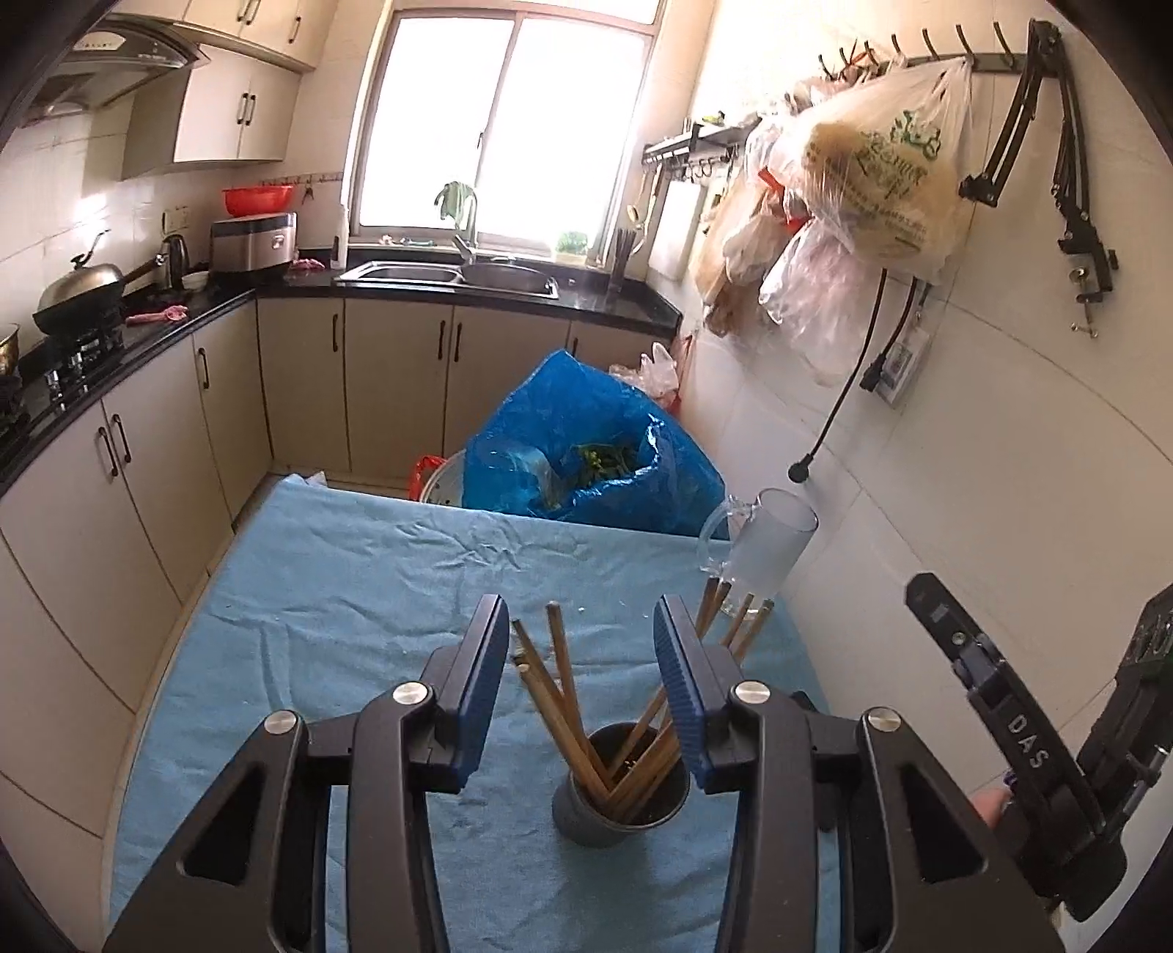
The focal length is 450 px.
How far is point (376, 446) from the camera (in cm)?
151.5
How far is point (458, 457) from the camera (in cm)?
87.8
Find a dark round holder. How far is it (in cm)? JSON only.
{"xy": [576, 819], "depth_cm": 25.0}
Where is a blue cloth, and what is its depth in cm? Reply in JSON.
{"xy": [336, 594], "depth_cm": 41.8}
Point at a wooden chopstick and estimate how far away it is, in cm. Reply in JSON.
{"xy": [576, 759], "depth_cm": 23.4}
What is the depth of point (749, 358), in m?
0.923
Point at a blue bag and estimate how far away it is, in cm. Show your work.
Location: (523, 465)
Edge pixels: (486, 425), (705, 455)
Size in pixels = √((705 - 486)² + (455 - 425)²) = 221 px
Real size ≈ 39.6 cm
Distance from the camera = focal length × real size / size in pixels = 450 × 39.6 / 221 = 80.6 cm
